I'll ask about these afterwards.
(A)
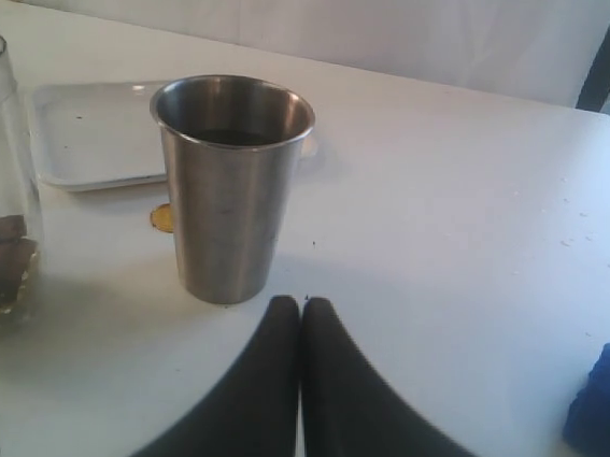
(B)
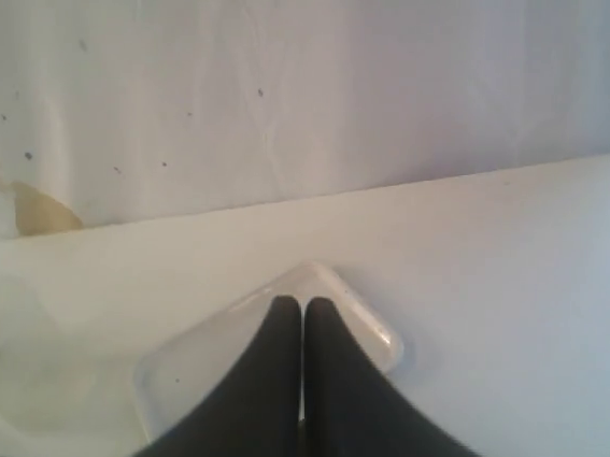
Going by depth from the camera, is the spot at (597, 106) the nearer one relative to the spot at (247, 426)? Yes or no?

no

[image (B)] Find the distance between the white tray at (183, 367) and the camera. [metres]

It's 0.556 m away.

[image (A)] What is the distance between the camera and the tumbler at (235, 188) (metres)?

Depth: 0.267 m.

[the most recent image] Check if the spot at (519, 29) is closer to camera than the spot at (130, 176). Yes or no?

yes

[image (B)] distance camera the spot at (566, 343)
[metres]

Somewhere near 0.477 m.

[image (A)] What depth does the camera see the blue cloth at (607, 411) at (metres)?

0.282 m, roughly.

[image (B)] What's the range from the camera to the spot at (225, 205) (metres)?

0.777 m or so.

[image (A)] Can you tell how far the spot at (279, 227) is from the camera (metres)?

I'd say 0.325 m.

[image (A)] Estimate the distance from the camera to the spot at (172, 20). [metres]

Somewhere near 0.744 m.

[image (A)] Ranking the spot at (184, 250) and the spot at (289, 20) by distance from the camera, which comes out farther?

The spot at (289, 20) is the farther one.

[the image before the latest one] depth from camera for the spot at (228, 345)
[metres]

Somewhere near 0.320 m.

